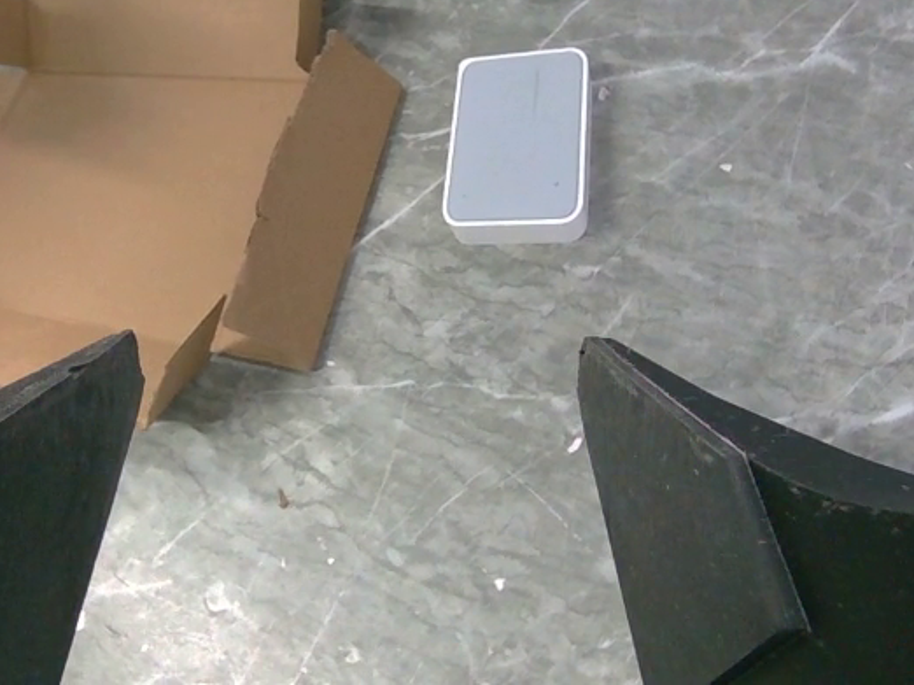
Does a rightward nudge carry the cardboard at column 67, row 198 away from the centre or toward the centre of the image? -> toward the centre
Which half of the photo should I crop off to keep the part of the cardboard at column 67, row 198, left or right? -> right
